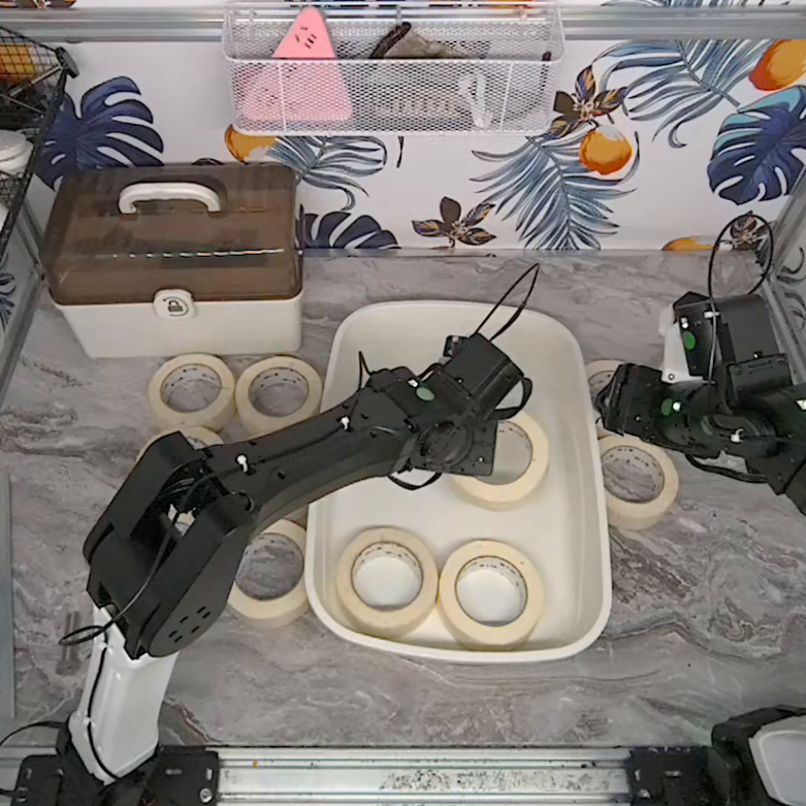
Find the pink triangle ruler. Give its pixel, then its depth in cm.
(302, 85), 88.8 cm
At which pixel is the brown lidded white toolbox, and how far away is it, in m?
(146, 260), 0.935 m
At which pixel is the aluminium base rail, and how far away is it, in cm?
(333, 804), 76.6 cm
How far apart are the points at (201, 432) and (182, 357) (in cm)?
12.6
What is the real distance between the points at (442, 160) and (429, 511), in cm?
50.9
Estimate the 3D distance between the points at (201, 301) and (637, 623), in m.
0.653
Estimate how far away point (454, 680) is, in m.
0.833
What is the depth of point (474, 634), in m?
0.833
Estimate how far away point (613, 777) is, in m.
0.774
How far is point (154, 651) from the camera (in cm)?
50.8
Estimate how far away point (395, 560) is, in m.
0.903
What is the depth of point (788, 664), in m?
0.845
